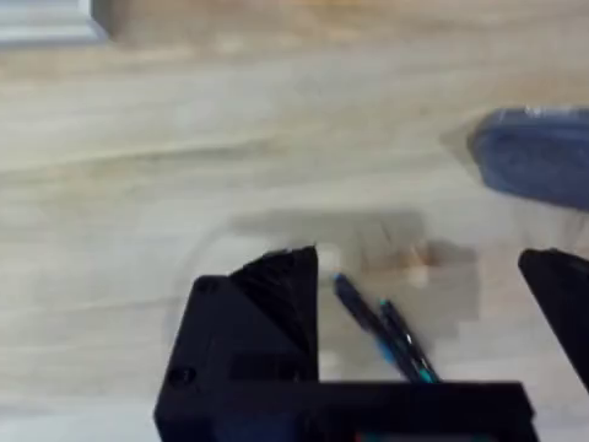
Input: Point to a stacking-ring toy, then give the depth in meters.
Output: I'd need a view that shows the stacking-ring toy, and this one doesn't.
Input: Can you see the pens? Return a boolean.
Output: True
Input: So how far away from us is point (20,289) in this picture, in meters?
Output: 0.421 m
